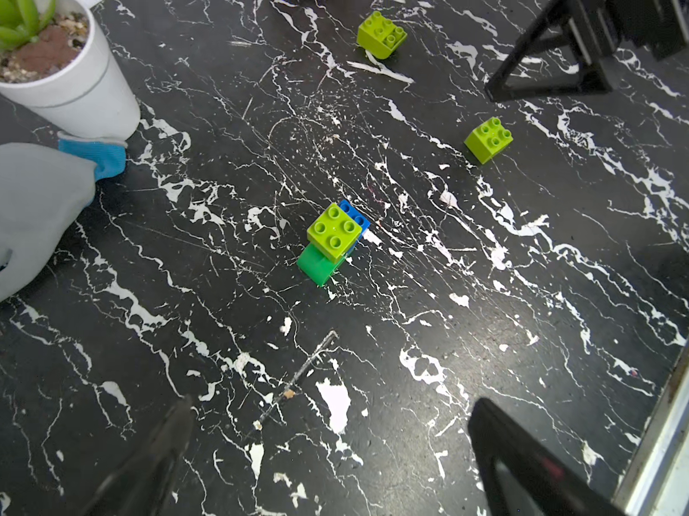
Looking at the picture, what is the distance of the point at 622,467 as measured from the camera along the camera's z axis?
0.259 metres

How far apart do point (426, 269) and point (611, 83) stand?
17.0cm

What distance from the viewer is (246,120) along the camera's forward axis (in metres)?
0.304

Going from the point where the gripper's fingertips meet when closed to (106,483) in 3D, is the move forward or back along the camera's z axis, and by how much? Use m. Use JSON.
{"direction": "back", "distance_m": 0.035}

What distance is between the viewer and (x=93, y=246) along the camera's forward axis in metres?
0.258

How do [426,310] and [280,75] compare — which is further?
[280,75]

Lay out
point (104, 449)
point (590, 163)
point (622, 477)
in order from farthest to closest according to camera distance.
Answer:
point (590, 163)
point (622, 477)
point (104, 449)

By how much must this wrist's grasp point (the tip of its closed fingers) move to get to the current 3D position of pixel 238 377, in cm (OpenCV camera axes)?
(-8.6, 4.6, 14.9)

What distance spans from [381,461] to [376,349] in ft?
0.270

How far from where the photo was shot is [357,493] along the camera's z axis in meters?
0.233

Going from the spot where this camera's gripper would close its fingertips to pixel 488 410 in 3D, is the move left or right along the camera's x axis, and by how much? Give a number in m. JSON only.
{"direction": "right", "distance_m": 0.048}

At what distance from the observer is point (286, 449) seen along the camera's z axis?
0.236 metres

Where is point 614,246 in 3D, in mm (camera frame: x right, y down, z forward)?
(277, -11, 308)

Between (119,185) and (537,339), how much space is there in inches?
16.70

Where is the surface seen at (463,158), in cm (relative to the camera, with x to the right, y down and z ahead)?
(12.8, -10.2, 31.7)

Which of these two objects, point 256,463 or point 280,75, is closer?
point 256,463

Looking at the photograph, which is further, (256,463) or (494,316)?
(494,316)

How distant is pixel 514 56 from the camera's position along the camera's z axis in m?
0.201

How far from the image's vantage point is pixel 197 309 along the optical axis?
254mm

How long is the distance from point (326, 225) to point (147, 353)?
18.6cm

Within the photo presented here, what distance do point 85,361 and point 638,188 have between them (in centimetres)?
56.8

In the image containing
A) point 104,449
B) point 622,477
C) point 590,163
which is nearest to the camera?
point 104,449

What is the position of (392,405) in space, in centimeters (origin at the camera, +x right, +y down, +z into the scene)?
(4.0, 11.8, 25.1)

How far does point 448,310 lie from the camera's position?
0.276m

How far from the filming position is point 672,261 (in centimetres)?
31.0

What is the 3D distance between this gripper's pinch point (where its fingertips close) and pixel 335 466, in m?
0.178

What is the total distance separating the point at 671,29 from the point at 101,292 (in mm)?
418
